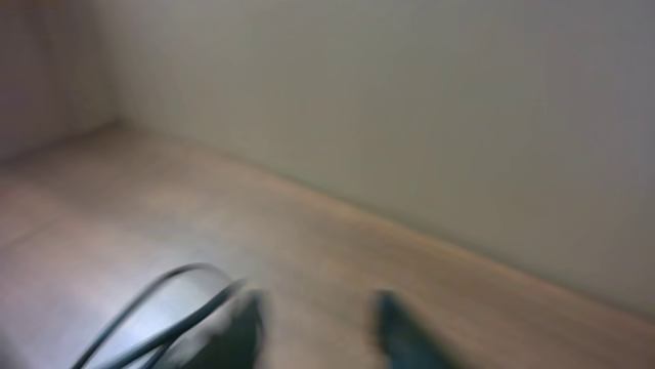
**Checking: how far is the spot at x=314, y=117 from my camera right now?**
58.7 centimeters

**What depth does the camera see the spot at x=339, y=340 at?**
41.5 centimeters

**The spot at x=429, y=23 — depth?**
43.2 centimeters

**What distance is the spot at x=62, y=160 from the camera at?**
68.0 centimeters

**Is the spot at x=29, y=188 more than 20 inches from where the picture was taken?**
yes

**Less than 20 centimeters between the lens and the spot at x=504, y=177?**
no

